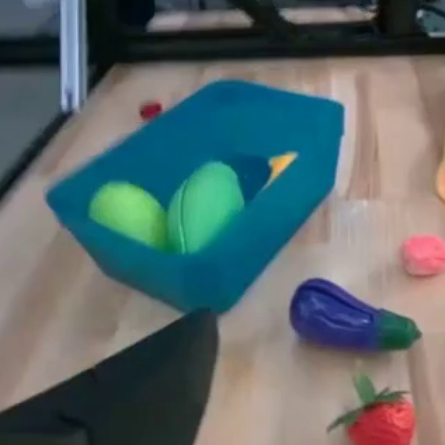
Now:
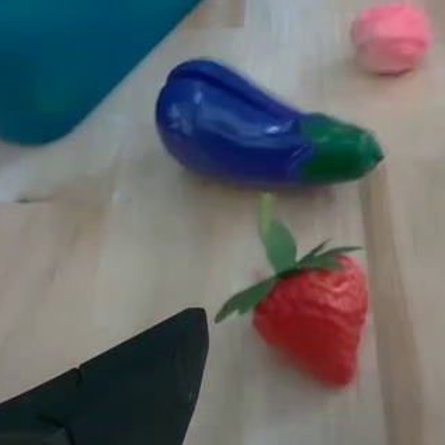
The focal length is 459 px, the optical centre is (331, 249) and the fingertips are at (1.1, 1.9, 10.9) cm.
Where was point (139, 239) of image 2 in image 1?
[274, 381]
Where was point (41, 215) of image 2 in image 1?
[215, 364]
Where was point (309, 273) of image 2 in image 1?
[382, 405]
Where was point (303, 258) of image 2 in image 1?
[378, 396]
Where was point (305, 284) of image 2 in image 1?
[380, 411]
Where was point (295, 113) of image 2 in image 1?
[370, 309]
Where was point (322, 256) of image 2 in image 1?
[388, 395]
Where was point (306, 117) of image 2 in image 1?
[377, 312]
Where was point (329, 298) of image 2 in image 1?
[393, 420]
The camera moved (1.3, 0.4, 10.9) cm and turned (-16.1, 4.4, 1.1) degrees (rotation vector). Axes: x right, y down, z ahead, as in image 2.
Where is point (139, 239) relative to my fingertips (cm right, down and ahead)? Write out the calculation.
Same point in image 1: (274, 381)
Lens distortion: small
Without the rotation = (274, 381) rotated by (16.1, -4.4, -1.1) degrees = (242, 251)
Shift in x = 242 - 139 = 103 px
Pixels from centre = 242 - 331 = -89 px
Depth = (focal length · move right - pixels from centre · move ahead) / shift = (459 · 1.3 - (-89) · 10.9) / 103 = (596.7 - (-970.1)) / 103 = 1566.8 / 103 = 15.2 cm
Right of the camera = (x - centre x) · depth / focal length = (139 - 331) · 15.2 / 459 = -6.4 cm
Down from the camera = (y - centre y) · depth / focal length = (239 - 249) · 15.2 / 459 = -0.3 cm
From the fingertips = (right, down, depth) - fingertips = (-6.4, -0.3, 15.2) - (1.1, 1.9, 10.9) = (-7.5, -2.2, 4.3) cm
Between the fingers? no
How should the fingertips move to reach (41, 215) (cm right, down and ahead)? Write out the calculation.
Same point in image 1: (215, 364)
Lens distortion: small
Without the rotation = (215, 364) rotated by (16.1, -4.4, -1.1) degrees = (182, 236)
Shift in x = 182 - 41 = 141 px
Pixels from centre = 182 - 331 = -149 px
Depth = (focal length · move right - pixels from centre · move ahead) / shift = (459 · 1.3 - (-149) · 10.9) / 141 = (596.7 - (-1624.1)) / 141 = 2220.8 / 141 = 15.8 cm
Right of the camera ≈ -10.2 cm
Down from the camera ≈ -1.2 cm
From the fingertips = (right, down, depth) - fingertips = (-10.2, -1.2, 15.8) - (1.1, 1.9, 10.9) = (-11.3, -3.1, 4.9) cm
Between the fingers? no
